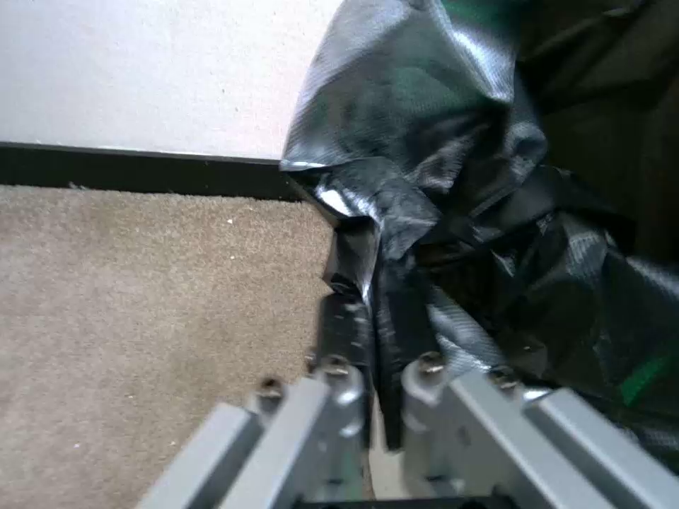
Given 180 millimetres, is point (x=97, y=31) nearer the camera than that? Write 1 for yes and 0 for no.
0
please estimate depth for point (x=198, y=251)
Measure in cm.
Approx. 47.6 centimetres.
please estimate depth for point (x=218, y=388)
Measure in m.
Approx. 0.364 metres.
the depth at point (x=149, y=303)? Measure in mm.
Approx. 414 millimetres.
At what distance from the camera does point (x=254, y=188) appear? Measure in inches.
Approx. 21.7 inches.
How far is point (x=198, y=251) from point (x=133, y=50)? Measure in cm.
Approx. 21.0 centimetres.
